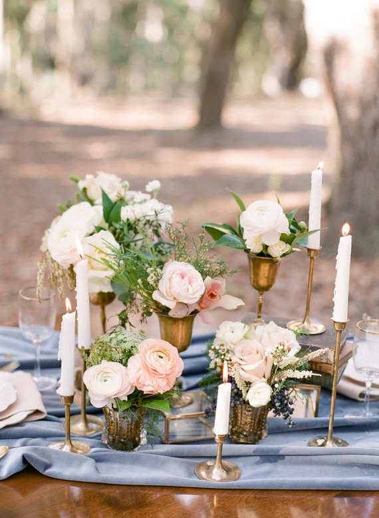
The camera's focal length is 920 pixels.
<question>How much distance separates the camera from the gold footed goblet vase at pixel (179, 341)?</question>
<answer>1.78 m</answer>
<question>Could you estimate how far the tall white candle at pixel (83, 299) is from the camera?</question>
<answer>1.68 m</answer>
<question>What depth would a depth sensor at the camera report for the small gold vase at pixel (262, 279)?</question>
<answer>1.85 m</answer>
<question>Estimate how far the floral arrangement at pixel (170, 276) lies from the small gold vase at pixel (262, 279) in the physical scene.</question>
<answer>0.24 m</answer>
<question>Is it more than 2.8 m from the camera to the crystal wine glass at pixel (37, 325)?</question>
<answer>no</answer>
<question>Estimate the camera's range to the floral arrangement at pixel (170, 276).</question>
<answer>1.70 m</answer>
